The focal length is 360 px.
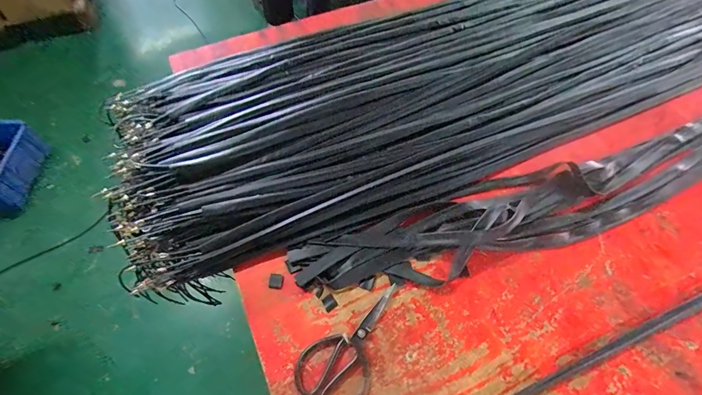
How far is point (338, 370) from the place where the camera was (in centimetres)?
58.0

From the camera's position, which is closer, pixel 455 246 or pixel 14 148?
pixel 455 246

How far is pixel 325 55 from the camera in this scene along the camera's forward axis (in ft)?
3.059

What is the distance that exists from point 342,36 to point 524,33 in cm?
51.1

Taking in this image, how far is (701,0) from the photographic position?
3.440 ft

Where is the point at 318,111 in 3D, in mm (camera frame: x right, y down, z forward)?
(-72, -194, 800)

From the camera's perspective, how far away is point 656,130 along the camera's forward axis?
83.7cm

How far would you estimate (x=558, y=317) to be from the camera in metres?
0.629

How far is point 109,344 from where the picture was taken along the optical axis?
1318 millimetres

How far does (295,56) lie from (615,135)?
0.796m

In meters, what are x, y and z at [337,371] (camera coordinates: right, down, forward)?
(-0.022, 0.283, 0.579)

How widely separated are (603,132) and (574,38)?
31.6cm

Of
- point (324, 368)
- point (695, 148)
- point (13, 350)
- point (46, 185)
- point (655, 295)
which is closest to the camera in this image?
point (324, 368)

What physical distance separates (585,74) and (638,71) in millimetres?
144

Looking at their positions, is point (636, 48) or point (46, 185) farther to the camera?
point (46, 185)

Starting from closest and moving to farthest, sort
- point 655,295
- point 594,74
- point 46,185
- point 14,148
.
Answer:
point 655,295
point 594,74
point 46,185
point 14,148

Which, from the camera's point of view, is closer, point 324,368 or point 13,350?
point 324,368

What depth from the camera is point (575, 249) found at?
691 millimetres

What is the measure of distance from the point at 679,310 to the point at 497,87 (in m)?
0.576

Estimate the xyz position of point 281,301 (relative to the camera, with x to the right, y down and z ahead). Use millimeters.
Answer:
(-124, 185, 636)

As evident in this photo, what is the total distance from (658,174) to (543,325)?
46.0 centimetres

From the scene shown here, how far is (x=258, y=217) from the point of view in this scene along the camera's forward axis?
2.180ft

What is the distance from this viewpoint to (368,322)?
0.615m
